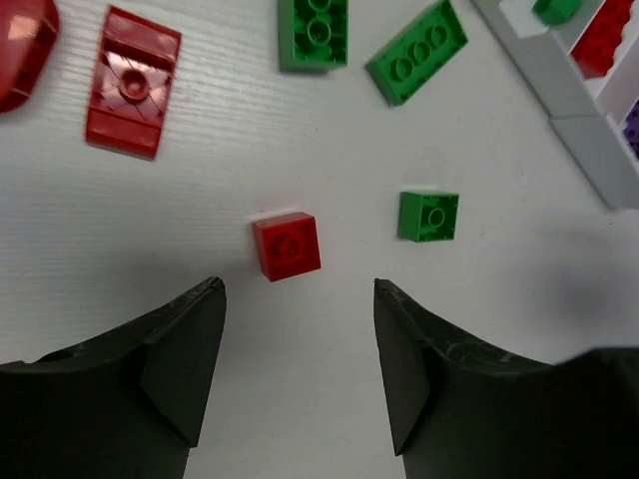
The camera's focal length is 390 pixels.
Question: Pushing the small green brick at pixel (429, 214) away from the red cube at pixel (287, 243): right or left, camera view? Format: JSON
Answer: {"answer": "right"}

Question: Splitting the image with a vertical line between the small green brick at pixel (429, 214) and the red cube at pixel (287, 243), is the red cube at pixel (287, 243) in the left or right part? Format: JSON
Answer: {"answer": "left"}

